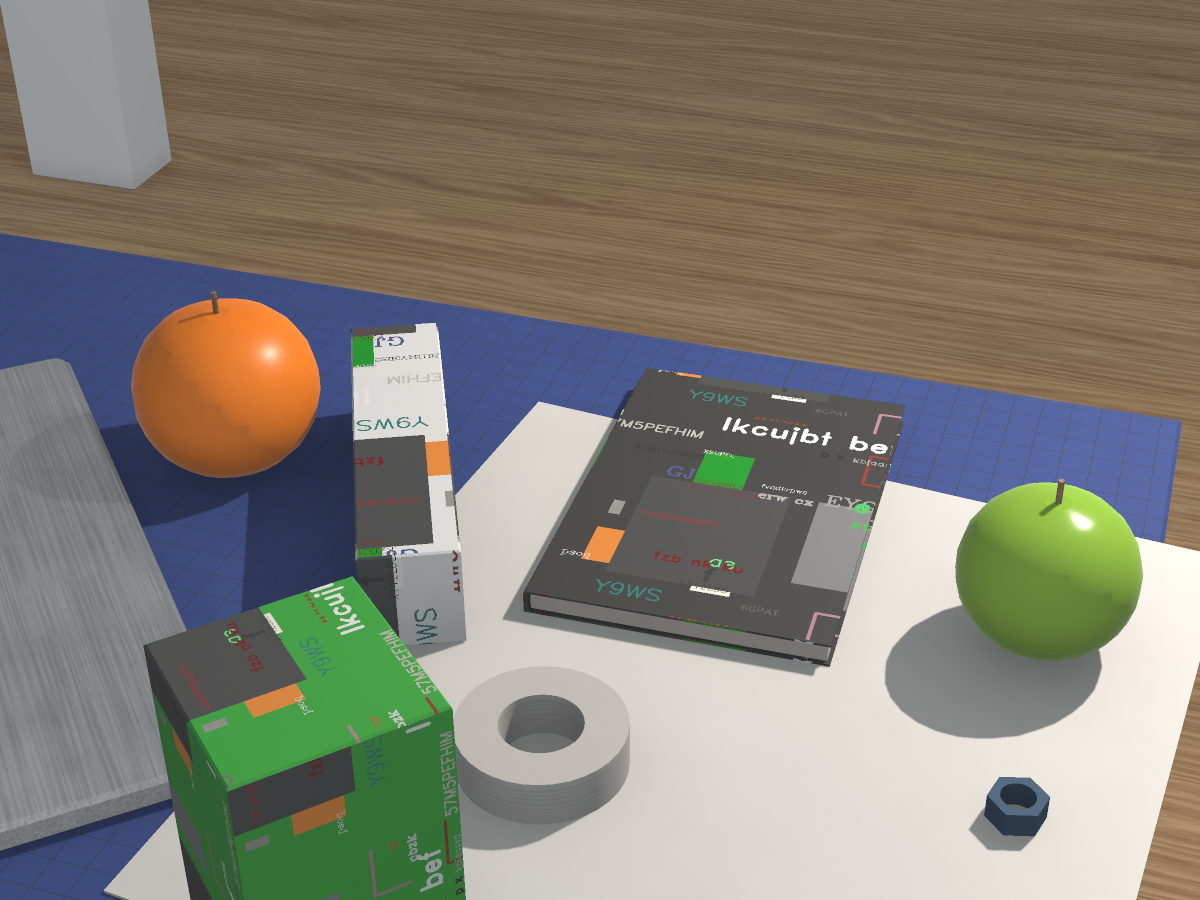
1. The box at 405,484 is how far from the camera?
About 29.9 inches.
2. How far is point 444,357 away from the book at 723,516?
About 8.1 inches.
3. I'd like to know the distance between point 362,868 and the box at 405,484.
About 9.4 inches.
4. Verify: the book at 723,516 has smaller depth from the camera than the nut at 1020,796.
No.
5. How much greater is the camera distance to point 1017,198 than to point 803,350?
About 15.5 inches.
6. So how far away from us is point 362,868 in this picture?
About 21.6 inches.
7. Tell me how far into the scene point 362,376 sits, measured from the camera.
About 32.8 inches.
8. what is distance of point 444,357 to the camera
About 37.0 inches.
